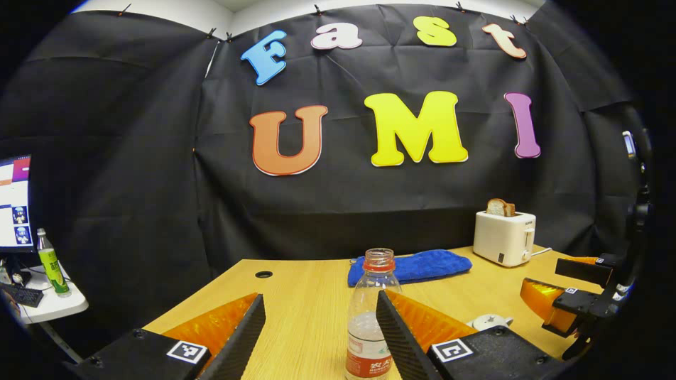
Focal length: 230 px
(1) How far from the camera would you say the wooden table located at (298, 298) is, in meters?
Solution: It's 0.436 m away.
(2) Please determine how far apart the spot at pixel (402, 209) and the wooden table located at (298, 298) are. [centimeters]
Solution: Somewhere around 42.4 cm.
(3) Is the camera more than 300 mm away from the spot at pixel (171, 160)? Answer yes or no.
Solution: Yes
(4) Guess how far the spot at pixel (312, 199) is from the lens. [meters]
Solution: That's 0.710 m.
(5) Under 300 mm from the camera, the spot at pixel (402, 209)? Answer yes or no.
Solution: No
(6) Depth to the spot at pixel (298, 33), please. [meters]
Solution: Approximately 0.801 m.
